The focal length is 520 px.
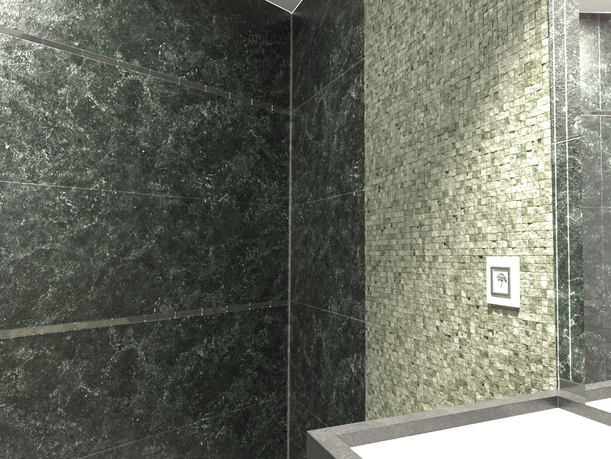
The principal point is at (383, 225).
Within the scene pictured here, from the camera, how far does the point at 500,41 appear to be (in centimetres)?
143

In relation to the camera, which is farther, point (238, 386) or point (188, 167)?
point (238, 386)

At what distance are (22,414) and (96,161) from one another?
102 cm

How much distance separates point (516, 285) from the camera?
134 cm

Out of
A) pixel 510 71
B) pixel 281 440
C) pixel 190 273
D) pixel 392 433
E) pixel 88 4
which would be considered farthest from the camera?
pixel 281 440

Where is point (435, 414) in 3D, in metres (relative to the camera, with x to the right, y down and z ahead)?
(0.10, 0.37, 1.03)

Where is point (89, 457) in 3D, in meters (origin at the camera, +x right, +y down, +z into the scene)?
(-1.21, 0.95, 2.15)

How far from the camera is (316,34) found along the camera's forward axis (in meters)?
2.76

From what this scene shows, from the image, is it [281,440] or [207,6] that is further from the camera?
[281,440]

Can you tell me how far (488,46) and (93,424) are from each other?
212 cm

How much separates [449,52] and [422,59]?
0.17 m

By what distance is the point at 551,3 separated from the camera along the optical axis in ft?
4.16

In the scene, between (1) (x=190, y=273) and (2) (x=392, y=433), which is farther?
(1) (x=190, y=273)

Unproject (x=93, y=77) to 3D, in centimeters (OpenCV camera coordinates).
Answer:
(-122, -62, 220)

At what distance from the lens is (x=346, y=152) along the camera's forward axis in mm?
2371

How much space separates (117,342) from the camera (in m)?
2.25

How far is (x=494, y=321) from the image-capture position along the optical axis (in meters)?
1.42

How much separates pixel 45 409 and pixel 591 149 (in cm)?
216

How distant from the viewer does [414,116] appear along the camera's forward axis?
72.0 inches

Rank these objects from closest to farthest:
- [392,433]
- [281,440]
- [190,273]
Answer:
[392,433], [190,273], [281,440]

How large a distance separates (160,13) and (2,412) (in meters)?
1.80

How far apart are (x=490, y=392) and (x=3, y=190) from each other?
6.11 ft

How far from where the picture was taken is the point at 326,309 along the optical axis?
255 centimetres
